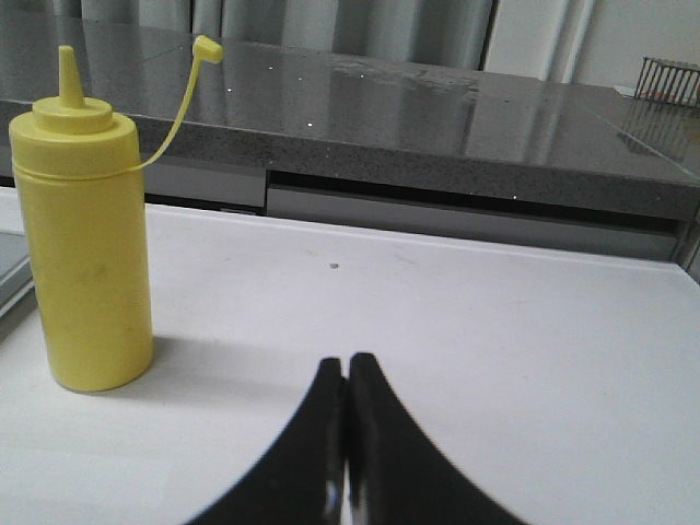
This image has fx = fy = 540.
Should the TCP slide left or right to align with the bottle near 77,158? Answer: Left.
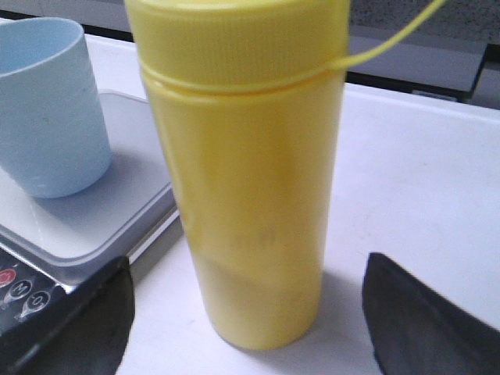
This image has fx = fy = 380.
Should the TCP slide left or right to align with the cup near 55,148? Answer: Left.
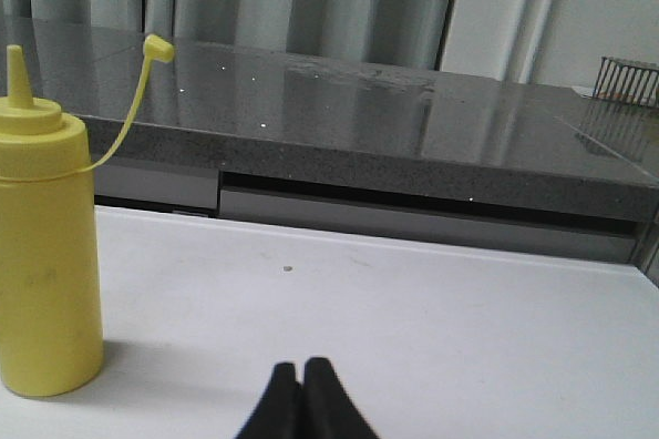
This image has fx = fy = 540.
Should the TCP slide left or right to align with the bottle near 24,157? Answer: Left.
